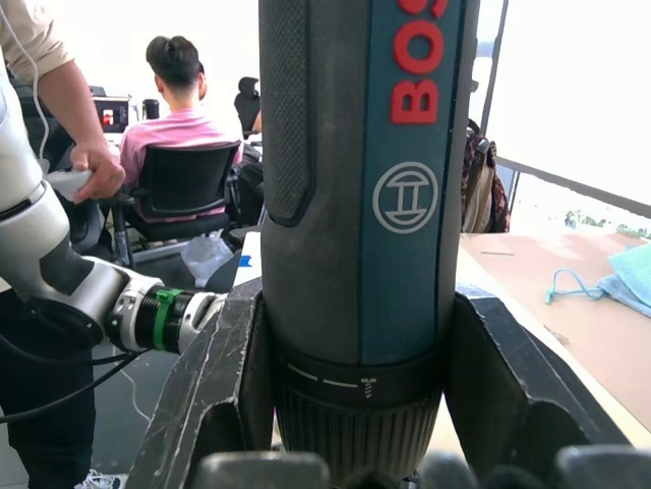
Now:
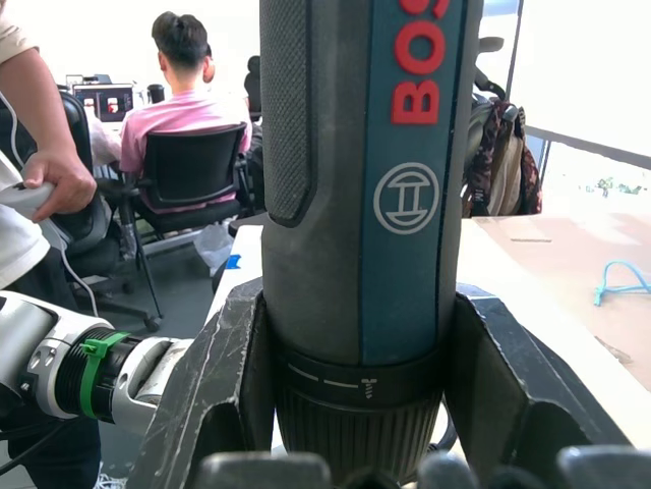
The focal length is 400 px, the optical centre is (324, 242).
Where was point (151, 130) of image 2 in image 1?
[149, 144]
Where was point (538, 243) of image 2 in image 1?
[503, 256]
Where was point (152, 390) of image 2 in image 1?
hidden
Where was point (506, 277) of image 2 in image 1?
[475, 281]
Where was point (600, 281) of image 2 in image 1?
[550, 285]
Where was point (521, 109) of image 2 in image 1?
[492, 143]
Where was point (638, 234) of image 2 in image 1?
[585, 252]
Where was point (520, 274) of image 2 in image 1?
[487, 279]
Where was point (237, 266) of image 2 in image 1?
[247, 265]
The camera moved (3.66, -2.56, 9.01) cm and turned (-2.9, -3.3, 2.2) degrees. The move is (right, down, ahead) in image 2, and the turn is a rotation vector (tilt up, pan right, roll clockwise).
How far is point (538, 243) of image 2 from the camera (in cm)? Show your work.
Same point in image 1: (503, 256)
Lens distortion: small
With the camera's turn undone = (503, 256) rotated by (2.9, 3.3, -2.2) degrees = (531, 228)
Shift in y = 228 - 243 = -15 px
Pixels from centre = 228 - 242 = -14 px
Depth = (focal length · move down - pixels from centre · move ahead) / shift = (400 · (-2.56) - (-14) · 9.01) / (-15) = (-1024 - (-126.14)) / (-15) = -897.86 / (-15) = 59.9 cm
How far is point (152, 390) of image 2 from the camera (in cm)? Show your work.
Same point in image 1: hidden, so can't triangulate
Depth by eye ≈ 24.1 cm
